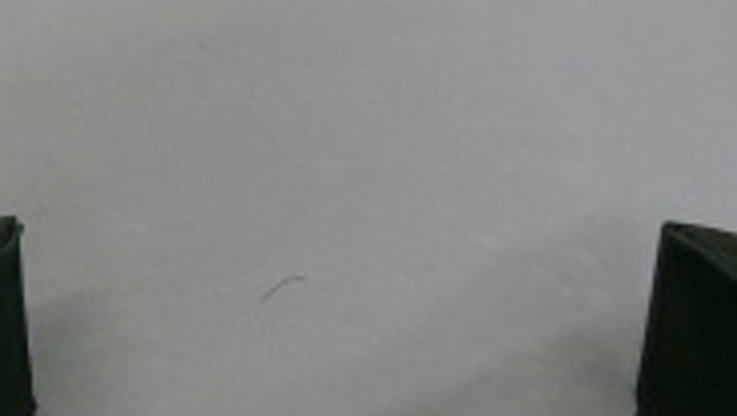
Give me the depth of the surface at [726, 290]. Give it in millimeters.

About 82 millimeters

Depth reading at the surface at [182, 262]? Give it in millimeters.

About 110 millimeters

Which is the closer of the two, the surface at [498, 410] or the surface at [482, 14]?

The surface at [498, 410]

What is the Euclidean distance between the surface at [482, 14] and the surface at [518, 202]? Give it in millimeters.

About 31 millimeters

How far back from the lens is the surface at [74, 10]? Give it in millimeters.

About 125 millimeters

Give the depth of the surface at [558, 58] relative to the camera. Give it in millimeters.

About 130 millimeters

